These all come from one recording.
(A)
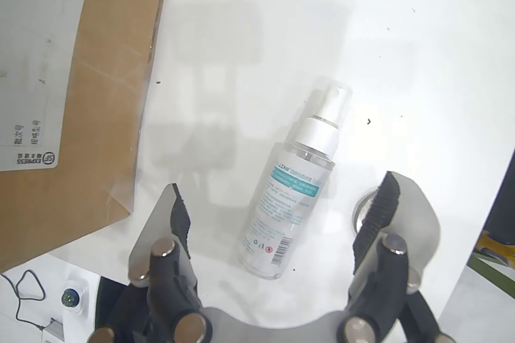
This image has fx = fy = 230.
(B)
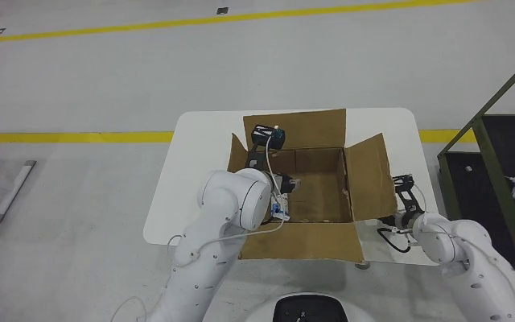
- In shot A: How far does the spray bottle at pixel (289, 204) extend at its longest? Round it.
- It comes to about 15 cm.
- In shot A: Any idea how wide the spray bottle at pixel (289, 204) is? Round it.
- Roughly 4 cm.
